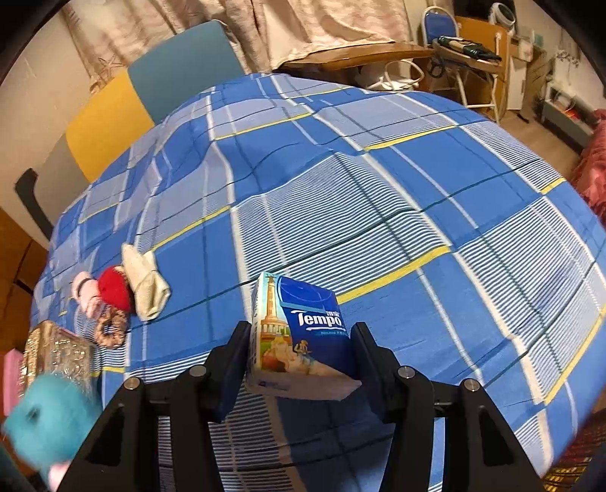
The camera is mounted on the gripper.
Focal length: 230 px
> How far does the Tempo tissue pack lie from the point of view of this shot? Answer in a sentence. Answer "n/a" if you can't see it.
The camera is 10.5 cm from the Tempo tissue pack.
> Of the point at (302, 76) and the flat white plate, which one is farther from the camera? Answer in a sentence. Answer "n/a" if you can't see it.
n/a
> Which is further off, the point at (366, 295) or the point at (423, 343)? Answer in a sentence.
The point at (366, 295) is further away.
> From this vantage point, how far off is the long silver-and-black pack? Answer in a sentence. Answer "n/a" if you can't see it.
n/a
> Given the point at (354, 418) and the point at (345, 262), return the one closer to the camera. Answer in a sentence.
The point at (354, 418) is closer.
